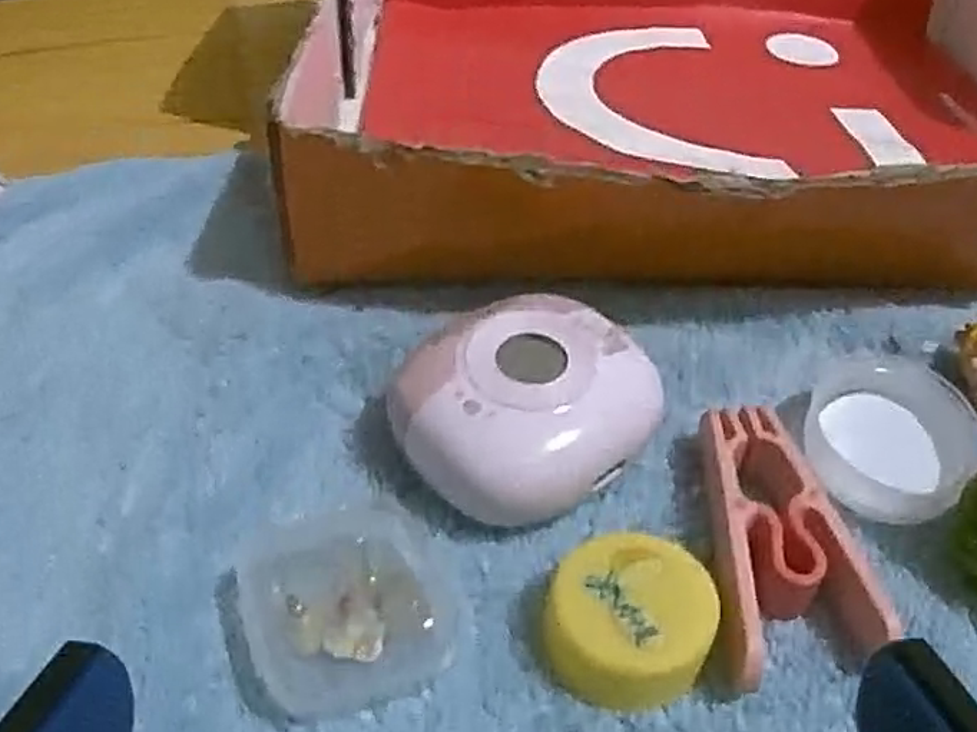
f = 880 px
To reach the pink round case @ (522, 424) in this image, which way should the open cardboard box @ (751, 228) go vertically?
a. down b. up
a.
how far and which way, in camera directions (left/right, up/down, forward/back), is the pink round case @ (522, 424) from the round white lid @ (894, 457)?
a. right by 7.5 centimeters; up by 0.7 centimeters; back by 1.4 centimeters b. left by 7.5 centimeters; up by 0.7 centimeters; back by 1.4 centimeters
b.
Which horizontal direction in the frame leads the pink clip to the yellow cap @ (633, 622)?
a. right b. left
b.
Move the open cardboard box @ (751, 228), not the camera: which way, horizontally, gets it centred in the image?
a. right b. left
b.
